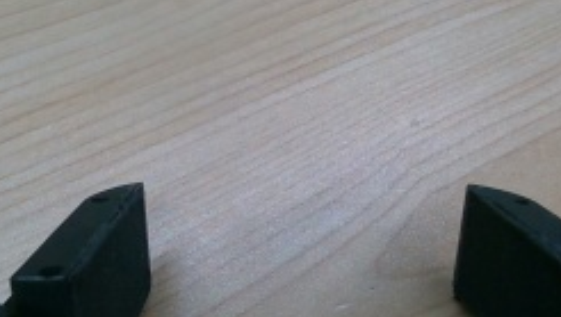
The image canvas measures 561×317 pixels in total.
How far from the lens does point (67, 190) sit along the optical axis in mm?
115

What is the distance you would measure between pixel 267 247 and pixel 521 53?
0.094 m

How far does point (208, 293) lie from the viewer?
104 millimetres

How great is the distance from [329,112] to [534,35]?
6.9cm

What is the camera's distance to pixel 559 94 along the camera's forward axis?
0.139 metres

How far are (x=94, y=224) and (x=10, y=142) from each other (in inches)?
2.47

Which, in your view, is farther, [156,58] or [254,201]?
[156,58]

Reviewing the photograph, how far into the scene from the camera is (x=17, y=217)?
0.363ft

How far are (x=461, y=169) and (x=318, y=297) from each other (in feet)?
0.161

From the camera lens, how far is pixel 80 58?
0.138m

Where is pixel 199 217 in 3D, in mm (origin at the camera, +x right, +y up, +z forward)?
(-19, -14, 113)

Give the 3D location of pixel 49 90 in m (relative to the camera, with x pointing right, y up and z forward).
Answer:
(-0.062, 0.018, 0.132)

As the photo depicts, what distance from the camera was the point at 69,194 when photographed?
0.115 meters

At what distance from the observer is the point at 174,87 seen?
0.134 m

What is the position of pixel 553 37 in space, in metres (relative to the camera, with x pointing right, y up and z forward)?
(0.079, 0.035, 0.150)

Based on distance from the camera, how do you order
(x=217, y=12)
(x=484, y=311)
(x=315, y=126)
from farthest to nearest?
(x=217, y=12) > (x=315, y=126) > (x=484, y=311)

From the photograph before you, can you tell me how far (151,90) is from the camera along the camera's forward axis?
133mm

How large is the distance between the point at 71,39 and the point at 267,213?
0.258 ft

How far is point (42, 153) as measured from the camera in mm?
120

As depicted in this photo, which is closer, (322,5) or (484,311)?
(484,311)

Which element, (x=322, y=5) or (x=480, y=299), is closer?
(x=480, y=299)

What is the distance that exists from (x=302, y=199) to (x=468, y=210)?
3.9 centimetres

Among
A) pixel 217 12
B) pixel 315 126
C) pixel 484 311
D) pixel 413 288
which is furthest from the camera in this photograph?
pixel 217 12
